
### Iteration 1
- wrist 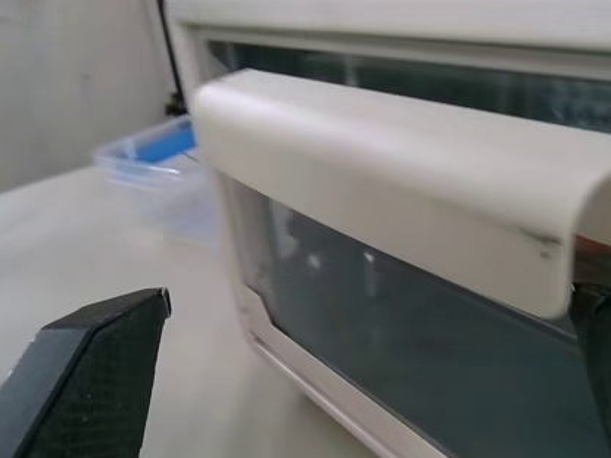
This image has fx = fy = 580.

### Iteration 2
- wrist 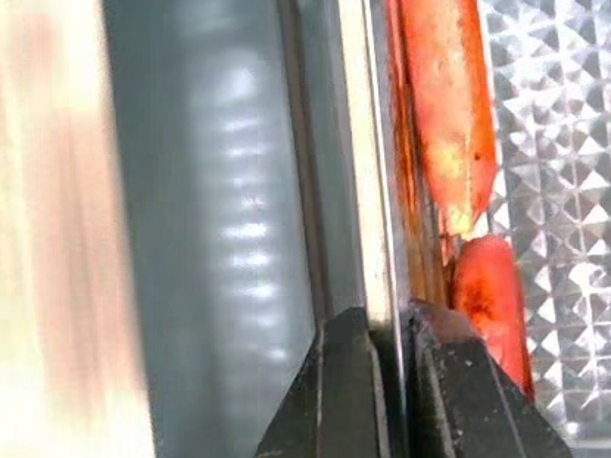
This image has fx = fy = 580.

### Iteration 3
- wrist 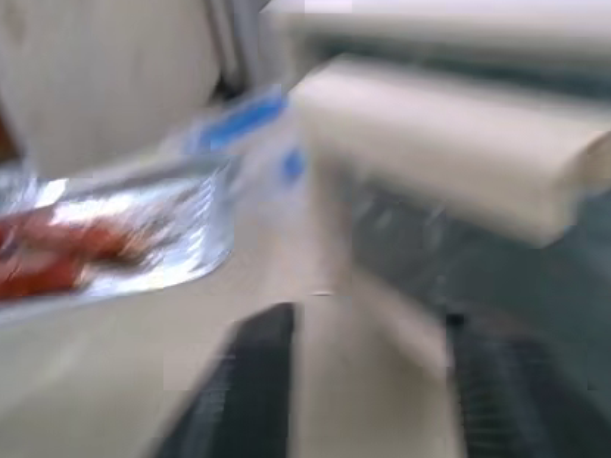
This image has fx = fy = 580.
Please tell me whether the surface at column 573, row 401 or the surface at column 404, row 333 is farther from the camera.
The surface at column 404, row 333.
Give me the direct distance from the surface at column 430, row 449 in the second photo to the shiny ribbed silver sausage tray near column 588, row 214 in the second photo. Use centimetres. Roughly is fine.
29 cm.
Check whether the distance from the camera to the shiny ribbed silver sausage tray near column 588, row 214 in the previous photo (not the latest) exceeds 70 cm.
No.
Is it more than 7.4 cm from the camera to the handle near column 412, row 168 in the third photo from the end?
Yes.
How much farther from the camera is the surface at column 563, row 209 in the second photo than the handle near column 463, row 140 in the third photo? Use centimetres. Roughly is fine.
16 cm.
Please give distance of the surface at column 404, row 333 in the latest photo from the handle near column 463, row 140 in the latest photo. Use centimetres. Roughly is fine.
15 cm.
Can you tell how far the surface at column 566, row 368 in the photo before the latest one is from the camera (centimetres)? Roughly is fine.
30 cm.
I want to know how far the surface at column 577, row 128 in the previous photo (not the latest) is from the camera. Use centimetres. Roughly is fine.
32 cm.
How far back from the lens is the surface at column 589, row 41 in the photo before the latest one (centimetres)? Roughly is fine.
33 cm.
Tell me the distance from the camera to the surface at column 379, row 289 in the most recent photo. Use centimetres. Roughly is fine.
32 cm.
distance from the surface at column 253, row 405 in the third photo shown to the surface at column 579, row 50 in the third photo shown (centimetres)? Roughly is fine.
14 cm.
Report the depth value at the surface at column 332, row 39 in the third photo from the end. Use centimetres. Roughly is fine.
17 cm.
